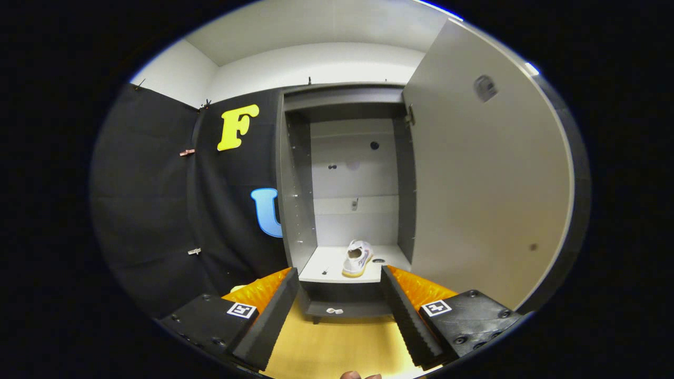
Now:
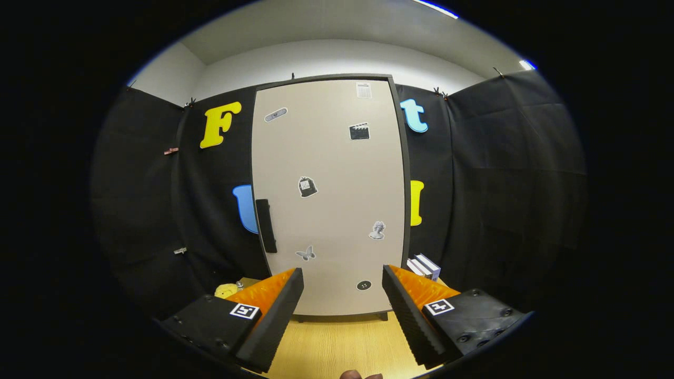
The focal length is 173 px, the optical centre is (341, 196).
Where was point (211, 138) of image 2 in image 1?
[229, 140]
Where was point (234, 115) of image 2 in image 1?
[251, 118]
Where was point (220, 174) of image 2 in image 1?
[238, 177]
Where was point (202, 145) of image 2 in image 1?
[219, 147]
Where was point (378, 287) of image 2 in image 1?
hidden
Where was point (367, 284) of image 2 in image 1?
hidden
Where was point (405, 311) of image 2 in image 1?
on the gripper
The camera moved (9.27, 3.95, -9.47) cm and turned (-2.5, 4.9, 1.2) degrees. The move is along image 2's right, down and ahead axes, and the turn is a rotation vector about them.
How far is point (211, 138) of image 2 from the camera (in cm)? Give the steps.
Match in image 1: (229, 140)
Lens distortion: too large to triangulate
Depth ≈ 76.7 cm
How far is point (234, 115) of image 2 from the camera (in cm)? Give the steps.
Match in image 1: (251, 118)
Lens distortion: too large to triangulate
Depth ≈ 76.7 cm
